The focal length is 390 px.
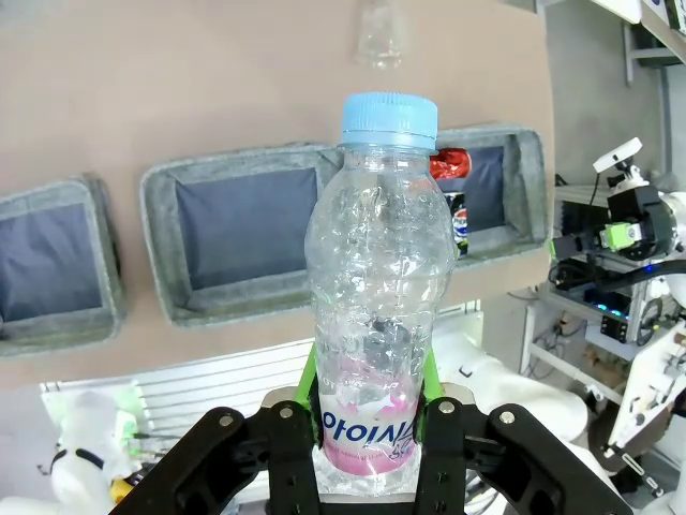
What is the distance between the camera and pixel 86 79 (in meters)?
0.429

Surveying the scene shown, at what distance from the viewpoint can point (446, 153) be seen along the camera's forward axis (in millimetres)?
599

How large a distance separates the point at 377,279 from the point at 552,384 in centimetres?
276.1

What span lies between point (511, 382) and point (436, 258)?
2.245ft

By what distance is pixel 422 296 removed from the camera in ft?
0.372

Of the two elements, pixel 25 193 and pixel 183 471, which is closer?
pixel 183 471

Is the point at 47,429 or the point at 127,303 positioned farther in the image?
the point at 47,429

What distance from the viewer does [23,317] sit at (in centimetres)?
46.5

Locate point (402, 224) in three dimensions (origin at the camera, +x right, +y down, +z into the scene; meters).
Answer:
(0.016, -0.011, 0.109)

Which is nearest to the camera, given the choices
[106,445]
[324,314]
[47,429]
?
[324,314]

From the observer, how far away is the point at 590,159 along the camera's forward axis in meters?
1.979

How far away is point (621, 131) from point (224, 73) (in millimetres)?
2611

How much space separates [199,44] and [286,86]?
0.484 ft

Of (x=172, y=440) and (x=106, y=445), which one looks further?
(x=172, y=440)

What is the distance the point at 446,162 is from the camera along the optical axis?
595 millimetres

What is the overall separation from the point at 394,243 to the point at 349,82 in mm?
533

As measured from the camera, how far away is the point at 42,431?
4.244 ft

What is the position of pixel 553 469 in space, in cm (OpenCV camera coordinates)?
(5.7, 5.6, 8.5)

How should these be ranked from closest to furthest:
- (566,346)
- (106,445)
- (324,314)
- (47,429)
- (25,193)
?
(324,314) → (25,193) → (106,445) → (47,429) → (566,346)

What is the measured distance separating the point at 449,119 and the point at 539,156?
17.8 cm

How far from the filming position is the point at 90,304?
1.650 feet

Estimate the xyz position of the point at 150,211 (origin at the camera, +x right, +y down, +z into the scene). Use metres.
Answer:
(-0.253, -0.068, 0.456)

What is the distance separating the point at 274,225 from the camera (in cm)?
57.6
